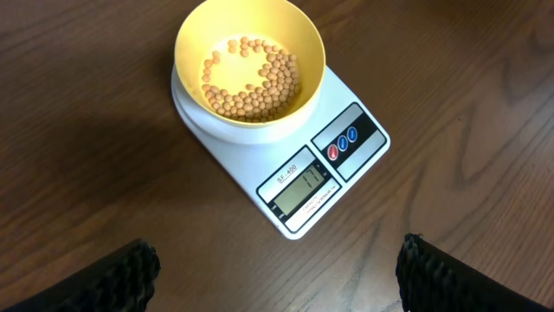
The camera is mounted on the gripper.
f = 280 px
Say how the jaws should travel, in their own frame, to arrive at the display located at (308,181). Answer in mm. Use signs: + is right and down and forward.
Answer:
(+29, +68, +161)
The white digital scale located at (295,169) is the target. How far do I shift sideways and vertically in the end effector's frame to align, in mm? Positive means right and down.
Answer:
(+16, +57)
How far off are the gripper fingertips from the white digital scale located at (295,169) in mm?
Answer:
175
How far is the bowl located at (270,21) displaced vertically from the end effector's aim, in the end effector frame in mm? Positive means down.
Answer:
-71
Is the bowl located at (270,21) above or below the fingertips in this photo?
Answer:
above
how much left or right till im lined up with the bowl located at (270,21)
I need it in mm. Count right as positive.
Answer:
-8
